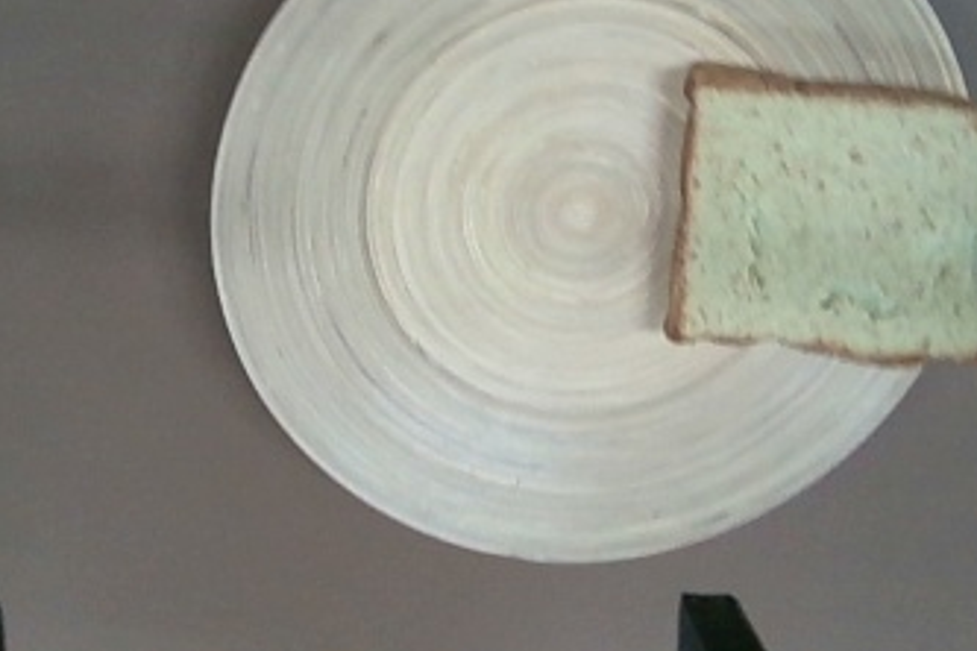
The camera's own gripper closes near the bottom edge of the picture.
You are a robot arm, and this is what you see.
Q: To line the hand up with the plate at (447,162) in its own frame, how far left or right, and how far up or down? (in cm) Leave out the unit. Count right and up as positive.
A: [2.1, 4.7]
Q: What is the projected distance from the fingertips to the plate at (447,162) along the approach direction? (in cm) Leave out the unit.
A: 30.6
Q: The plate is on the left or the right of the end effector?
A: right
